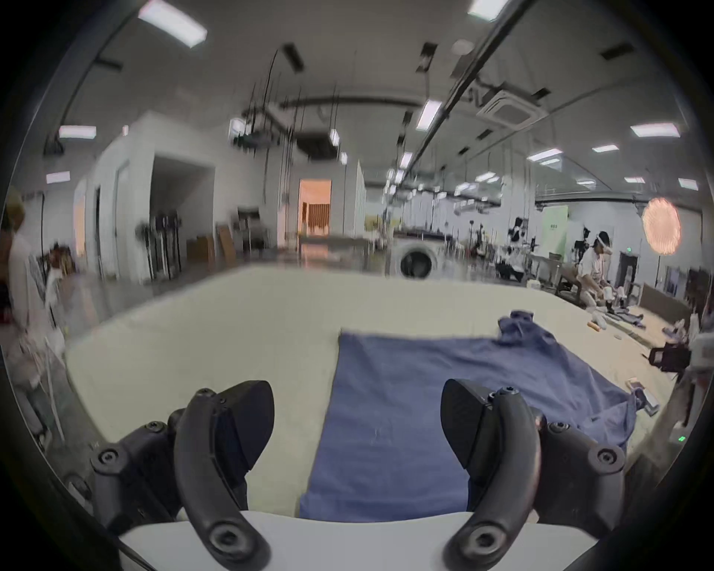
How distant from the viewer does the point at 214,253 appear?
180.53 inches

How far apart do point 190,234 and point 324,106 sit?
6.24 m

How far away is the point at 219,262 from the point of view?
14.102ft

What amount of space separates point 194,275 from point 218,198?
8.236ft

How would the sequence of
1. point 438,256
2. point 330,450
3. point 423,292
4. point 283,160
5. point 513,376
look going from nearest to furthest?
point 330,450 < point 513,376 < point 423,292 < point 438,256 < point 283,160

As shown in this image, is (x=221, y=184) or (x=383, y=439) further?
(x=221, y=184)

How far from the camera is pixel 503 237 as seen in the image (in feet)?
20.09

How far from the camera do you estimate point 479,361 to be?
38.7cm

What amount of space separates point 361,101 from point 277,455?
545.9 centimetres

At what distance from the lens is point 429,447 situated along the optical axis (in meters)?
0.22

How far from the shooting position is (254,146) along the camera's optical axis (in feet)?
16.79

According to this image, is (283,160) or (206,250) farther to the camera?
(283,160)

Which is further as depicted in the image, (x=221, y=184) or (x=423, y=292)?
(x=221, y=184)

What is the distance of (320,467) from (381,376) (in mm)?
203

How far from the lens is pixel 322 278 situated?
1012mm

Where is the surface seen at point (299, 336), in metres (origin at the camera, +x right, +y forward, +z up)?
(-0.139, 0.479, -0.121)

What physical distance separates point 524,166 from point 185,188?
10.72 metres

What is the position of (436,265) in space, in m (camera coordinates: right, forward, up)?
(0.878, 2.230, 0.227)

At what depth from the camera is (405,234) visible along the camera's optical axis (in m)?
2.15

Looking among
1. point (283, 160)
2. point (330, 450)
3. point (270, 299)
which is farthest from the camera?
point (283, 160)

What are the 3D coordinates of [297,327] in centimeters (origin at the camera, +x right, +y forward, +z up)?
(-15.6, 52.6, -10.7)

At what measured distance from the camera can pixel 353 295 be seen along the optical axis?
2.622 ft

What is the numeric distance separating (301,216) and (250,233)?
203.7 cm
